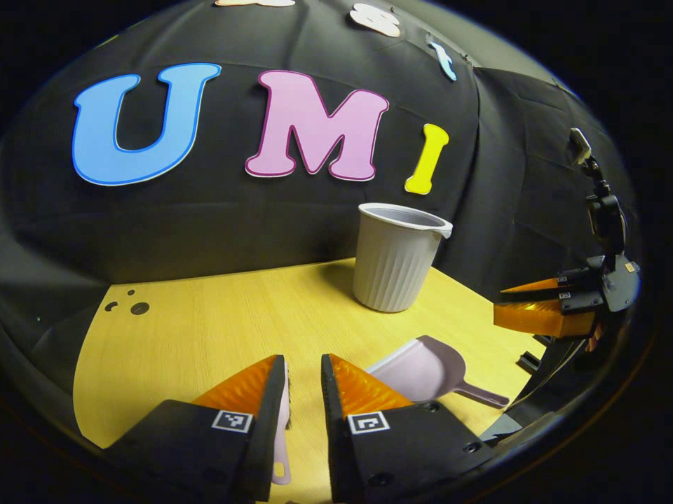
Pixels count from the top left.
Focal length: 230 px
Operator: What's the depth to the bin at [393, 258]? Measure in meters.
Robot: around 0.479 meters
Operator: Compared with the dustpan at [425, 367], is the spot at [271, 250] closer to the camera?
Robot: no
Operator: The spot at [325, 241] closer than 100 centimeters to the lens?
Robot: yes
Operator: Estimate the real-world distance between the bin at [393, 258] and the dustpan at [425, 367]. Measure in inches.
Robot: around 10.7 inches
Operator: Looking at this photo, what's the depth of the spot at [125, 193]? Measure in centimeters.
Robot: around 32.3 centimeters
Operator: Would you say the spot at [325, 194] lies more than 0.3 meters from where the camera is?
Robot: yes
